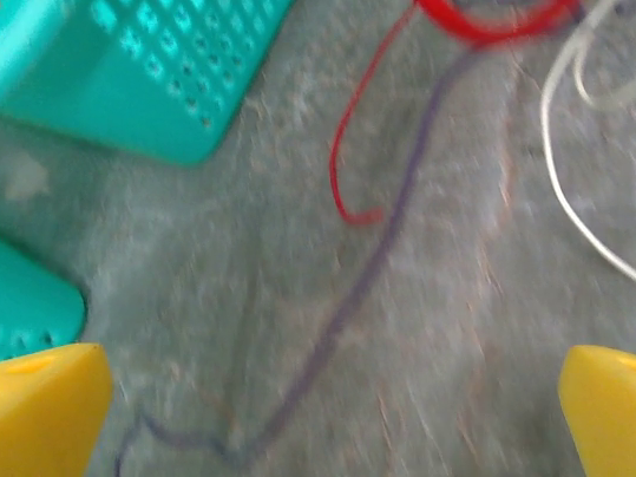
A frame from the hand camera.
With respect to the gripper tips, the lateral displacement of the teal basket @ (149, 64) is 6.4 centimeters left.
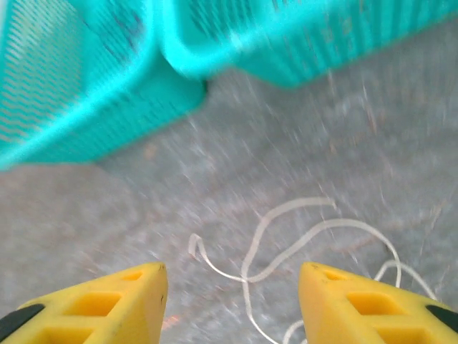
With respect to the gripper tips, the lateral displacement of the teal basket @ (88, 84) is 20.6 centimeters left.
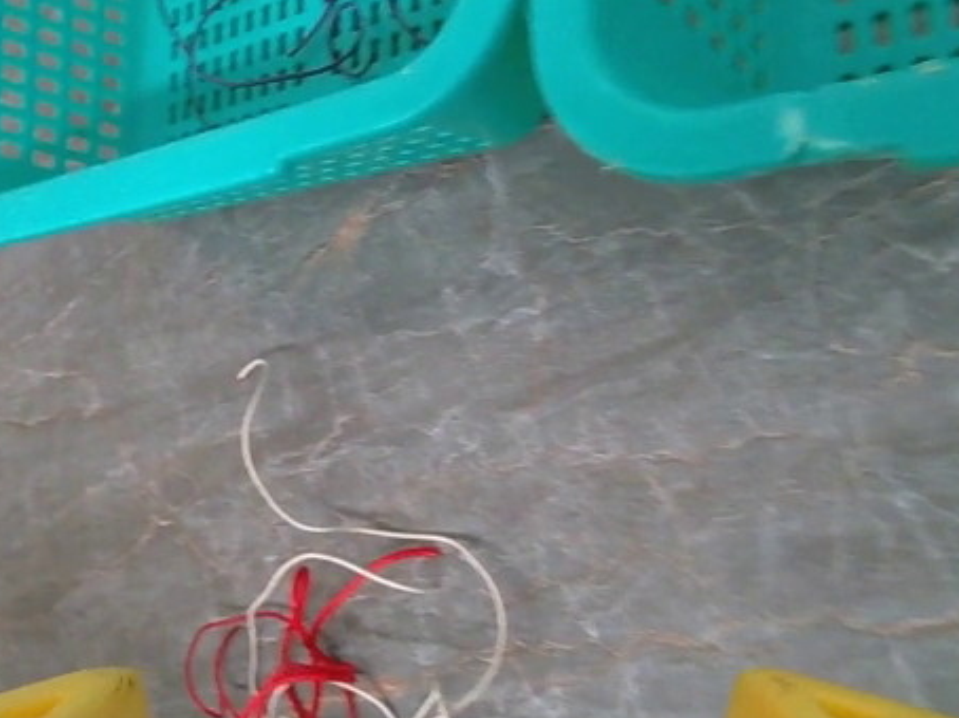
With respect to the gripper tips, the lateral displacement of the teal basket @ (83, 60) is 15.0 centimeters left.
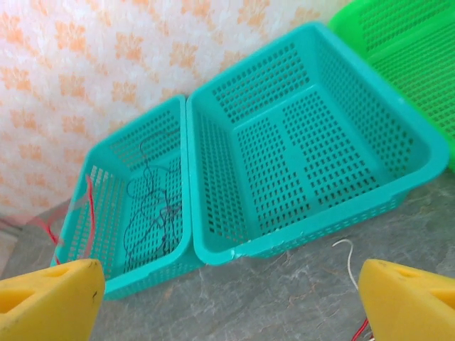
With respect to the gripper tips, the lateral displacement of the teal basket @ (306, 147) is 11.9 centimeters right.
